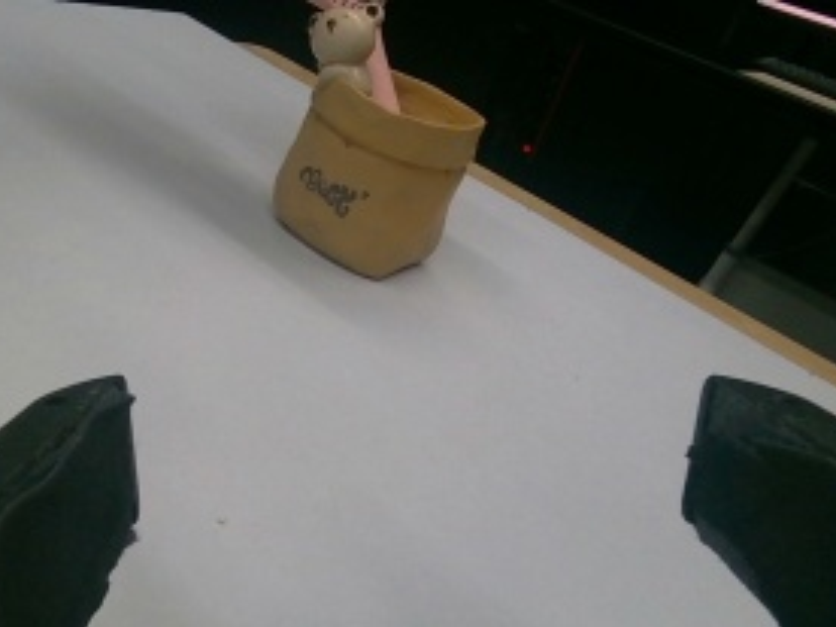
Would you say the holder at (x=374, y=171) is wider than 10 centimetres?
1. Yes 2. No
2. No
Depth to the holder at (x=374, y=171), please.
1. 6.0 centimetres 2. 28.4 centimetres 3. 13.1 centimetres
2. 28.4 centimetres
